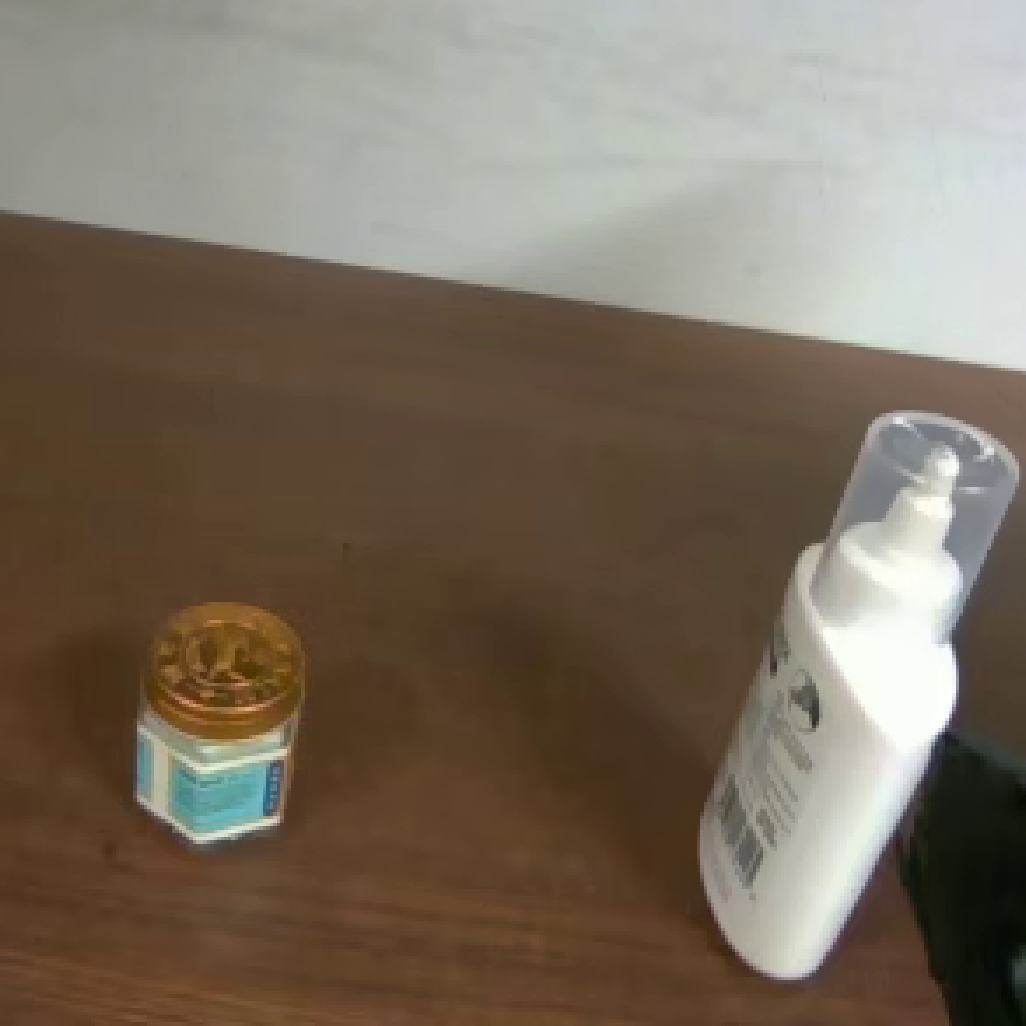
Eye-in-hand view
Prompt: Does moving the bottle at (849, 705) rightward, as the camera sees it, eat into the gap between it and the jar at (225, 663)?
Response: no

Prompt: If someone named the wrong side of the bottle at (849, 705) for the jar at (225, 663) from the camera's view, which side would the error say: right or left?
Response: right

